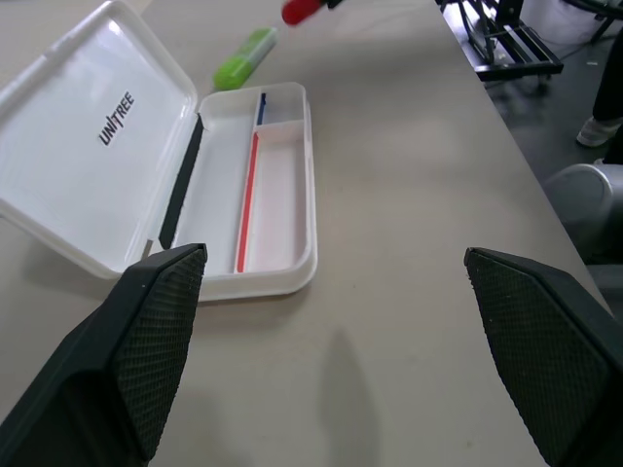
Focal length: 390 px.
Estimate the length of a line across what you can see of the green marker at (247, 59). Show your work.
Actual size: about 2.1 cm
Edge pixels: (237, 51), (255, 66)
Size in the image = sqrt((255 - 237)^2 + (66 - 51)^2) = 23 px
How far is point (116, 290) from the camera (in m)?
0.071
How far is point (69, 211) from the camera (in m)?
0.154
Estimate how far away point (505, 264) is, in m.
0.085
